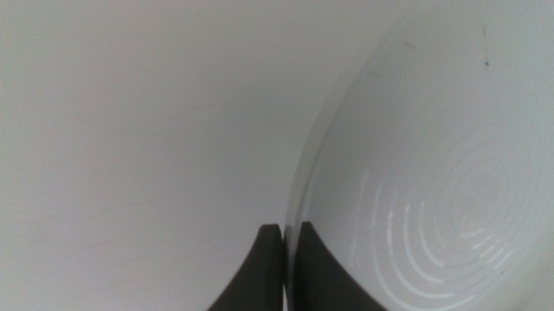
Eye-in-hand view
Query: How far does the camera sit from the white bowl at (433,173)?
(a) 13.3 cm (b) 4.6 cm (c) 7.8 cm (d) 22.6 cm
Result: a
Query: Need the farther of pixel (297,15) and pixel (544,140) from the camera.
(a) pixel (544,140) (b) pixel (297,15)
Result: b
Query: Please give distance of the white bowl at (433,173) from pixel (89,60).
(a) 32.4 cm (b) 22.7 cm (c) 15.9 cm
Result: c
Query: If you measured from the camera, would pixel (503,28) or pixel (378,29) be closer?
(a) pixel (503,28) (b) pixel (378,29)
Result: a
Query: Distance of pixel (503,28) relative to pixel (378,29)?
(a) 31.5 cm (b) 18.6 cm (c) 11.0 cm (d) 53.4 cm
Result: c
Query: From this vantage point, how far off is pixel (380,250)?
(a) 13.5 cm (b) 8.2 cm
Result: a
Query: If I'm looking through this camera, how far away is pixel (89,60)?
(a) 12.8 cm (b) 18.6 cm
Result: b
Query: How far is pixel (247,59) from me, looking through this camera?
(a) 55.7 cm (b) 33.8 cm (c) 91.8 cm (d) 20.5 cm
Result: d
